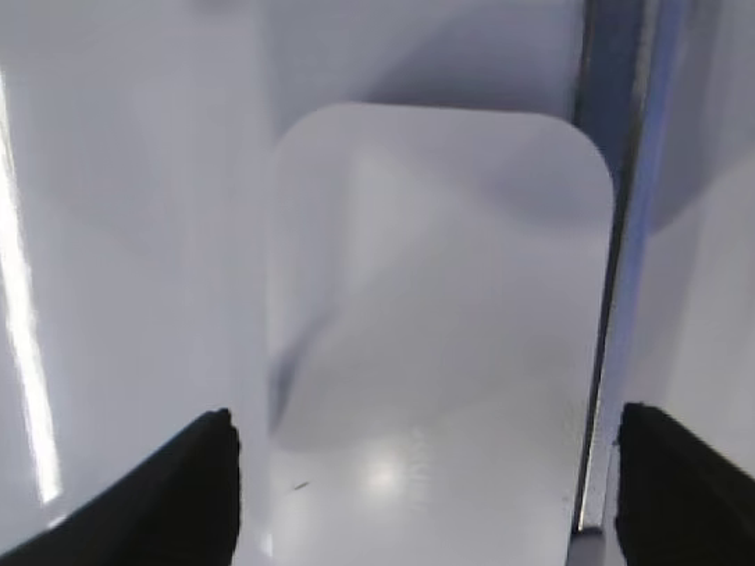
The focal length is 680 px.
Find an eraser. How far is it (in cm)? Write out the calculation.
Location: (435, 376)
Opposite edges: (271, 382), (587, 396)
Size in the image = sqrt((587 - 271)^2 + (396 - 382)^2) = 316 px
Actual size ≈ 6.0 cm
Distance = focal length * actual size / size in the image = 680 * 6.0 / 316 = 12.9 cm
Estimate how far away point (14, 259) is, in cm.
16.7
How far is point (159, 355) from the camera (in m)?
0.174
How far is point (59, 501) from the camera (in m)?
0.189
